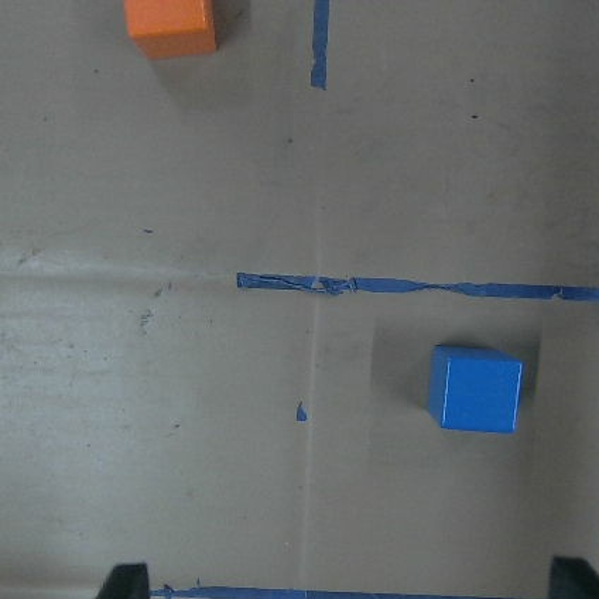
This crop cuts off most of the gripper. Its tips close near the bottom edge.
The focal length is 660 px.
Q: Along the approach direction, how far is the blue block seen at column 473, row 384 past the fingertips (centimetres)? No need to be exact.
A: 27 cm.
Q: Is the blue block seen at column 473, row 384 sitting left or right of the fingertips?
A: Right.
